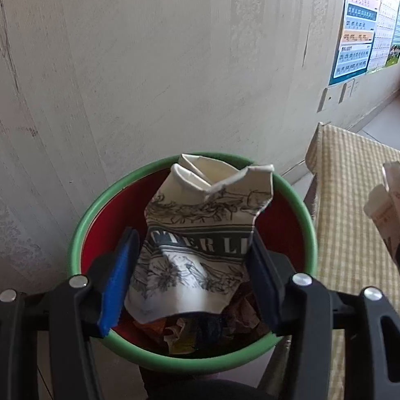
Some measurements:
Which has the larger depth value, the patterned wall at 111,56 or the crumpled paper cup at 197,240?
the patterned wall
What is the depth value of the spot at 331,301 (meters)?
0.067 meters
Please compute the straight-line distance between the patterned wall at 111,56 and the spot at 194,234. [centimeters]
28.4 centimeters
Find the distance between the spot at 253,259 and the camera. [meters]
0.099 meters
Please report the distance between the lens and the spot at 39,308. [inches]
2.6 inches
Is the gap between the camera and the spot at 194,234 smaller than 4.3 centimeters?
no
